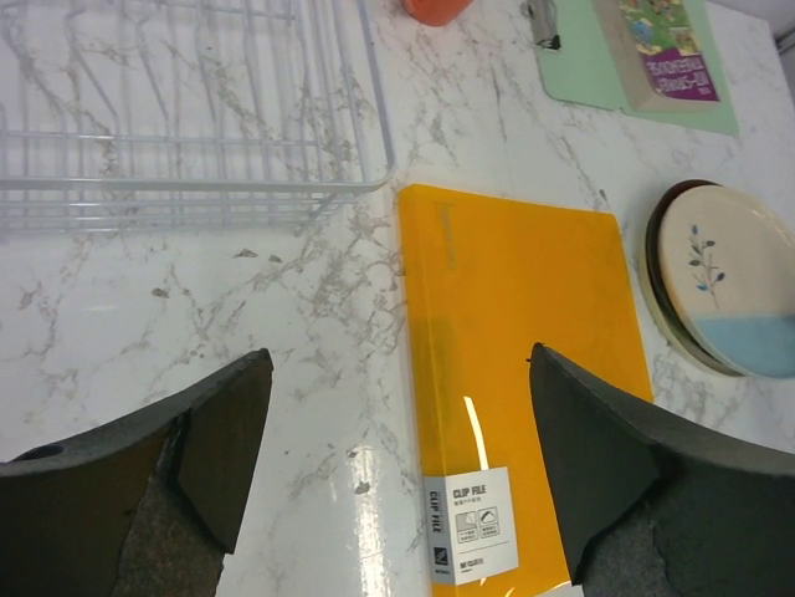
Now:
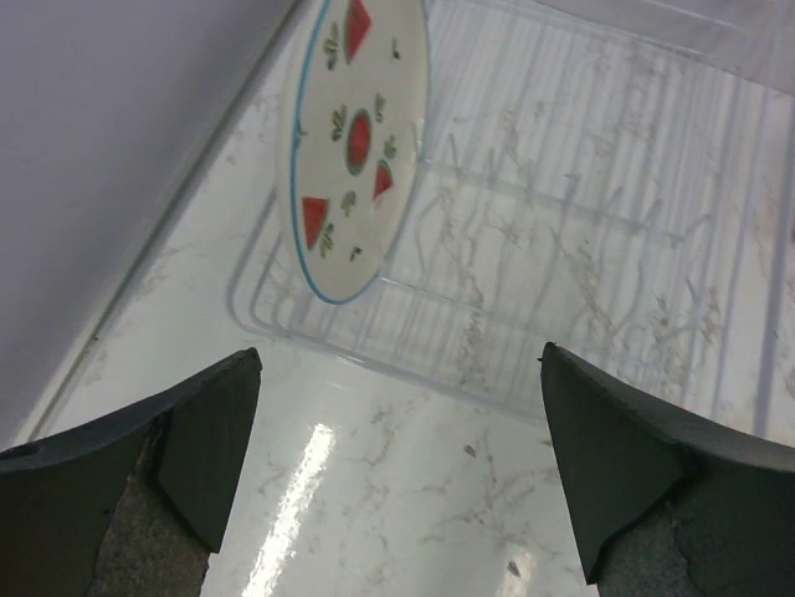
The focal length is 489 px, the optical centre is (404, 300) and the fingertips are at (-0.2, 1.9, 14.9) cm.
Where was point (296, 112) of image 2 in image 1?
out of view
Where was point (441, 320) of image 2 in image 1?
[66, 167]
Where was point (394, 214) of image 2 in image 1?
out of view
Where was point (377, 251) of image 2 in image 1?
out of view
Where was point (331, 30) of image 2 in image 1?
out of view
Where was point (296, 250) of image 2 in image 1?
out of view
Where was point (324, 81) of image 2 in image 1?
out of view
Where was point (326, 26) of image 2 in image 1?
out of view
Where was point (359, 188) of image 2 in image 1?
out of view
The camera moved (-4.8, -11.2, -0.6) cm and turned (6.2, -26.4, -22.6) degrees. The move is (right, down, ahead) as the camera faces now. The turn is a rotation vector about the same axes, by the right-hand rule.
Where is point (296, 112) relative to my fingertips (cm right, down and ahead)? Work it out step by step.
Same point in image 1: out of view, so can't triangulate
Depth by eye ≈ 22.3 cm
Right of the camera = (x - centre x) · depth / focal length = (296 - 404) · 22.3 / 489 = -4.9 cm
Down from the camera = (y - centre y) · depth / focal length = (112 - 300) · 22.3 / 489 = -8.6 cm
Offset = (right, down, depth) - fingertips = (-4.9, -8.6, 22.3) - (-0.2, 1.9, 14.9) = (-4.7, -10.5, 7.4) cm
If I closed now, would that point be between the fingertips? no
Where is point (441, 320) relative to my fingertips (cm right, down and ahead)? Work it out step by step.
Same point in image 1: (66, 167)
Lens distortion: small
Without the rotation = (66, 167) rotated by (-6.2, 26.4, 22.6) degrees = (384, 179)
Parallax in y = 179 - 320 = -141 px
Pixels from centre = 179 - 300 = -121 px
Depth = (focal length · move down - pixels from centre · move ahead) / parallax = (489 · (-11.2) - (-121) · (-0.6)) / (-141) = (-5476.8 - 72.6) / (-141) = -5549.4 / (-141) = 39.4 cm
Right of the camera = (x - centre x) · depth / focal length = (441 - 404) · 39.4 / 489 = 3.0 cm
Down from the camera = (y - centre y) · depth / focal length = (320 - 300) · 39.4 / 489 = 1.6 cm
Offset = (right, down, depth) - fingertips = (3.0, 1.6, 39.4) - (-0.2, 1.9, 14.9) = (3.2, -0.3, 24.5) cm
If I closed now, would that point be between the fingertips? no
